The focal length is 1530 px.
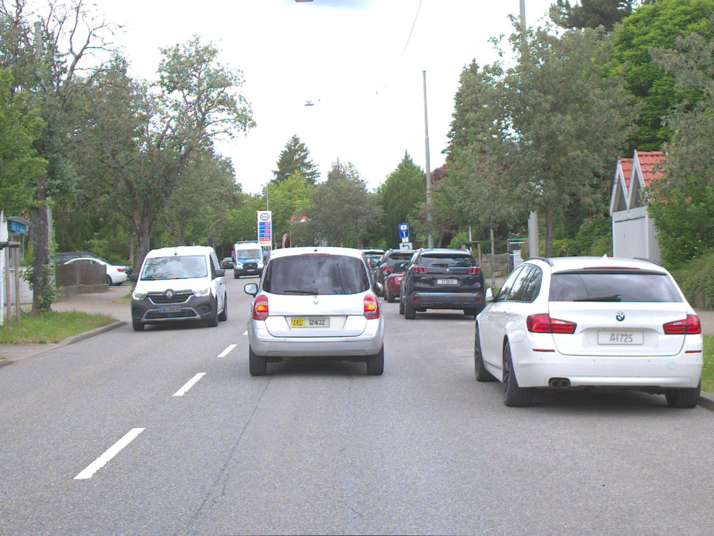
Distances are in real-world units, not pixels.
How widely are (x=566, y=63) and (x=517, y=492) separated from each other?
2413cm

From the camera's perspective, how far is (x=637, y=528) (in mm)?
8619

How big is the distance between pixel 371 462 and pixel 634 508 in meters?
2.45

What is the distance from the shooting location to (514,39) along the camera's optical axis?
1339 inches

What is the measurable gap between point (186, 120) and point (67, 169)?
596 inches

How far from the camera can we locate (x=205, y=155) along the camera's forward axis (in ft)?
174

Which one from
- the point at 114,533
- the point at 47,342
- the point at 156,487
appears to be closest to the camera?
the point at 114,533

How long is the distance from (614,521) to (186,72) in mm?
46078

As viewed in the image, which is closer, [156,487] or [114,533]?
[114,533]

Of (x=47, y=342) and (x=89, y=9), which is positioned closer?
(x=47, y=342)

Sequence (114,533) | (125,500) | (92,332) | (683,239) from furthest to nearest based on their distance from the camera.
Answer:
(683,239) → (92,332) → (125,500) → (114,533)

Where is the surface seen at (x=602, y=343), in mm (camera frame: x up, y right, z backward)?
(-672, 2208, -13770)

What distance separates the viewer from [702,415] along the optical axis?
14.8 m

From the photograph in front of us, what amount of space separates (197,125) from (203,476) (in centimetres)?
4021

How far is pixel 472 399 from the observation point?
52.9 ft

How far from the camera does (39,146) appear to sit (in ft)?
97.0

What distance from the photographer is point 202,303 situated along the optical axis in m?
32.7

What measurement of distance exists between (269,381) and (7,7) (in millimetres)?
18833

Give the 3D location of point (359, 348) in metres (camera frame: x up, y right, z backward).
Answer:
(-0.92, 0.03, -17.64)

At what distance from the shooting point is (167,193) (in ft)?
173

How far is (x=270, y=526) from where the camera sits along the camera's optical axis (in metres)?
8.54

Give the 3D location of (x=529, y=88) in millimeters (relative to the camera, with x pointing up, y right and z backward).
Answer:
(3852, 3734, -33112)

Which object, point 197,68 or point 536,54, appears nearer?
point 536,54
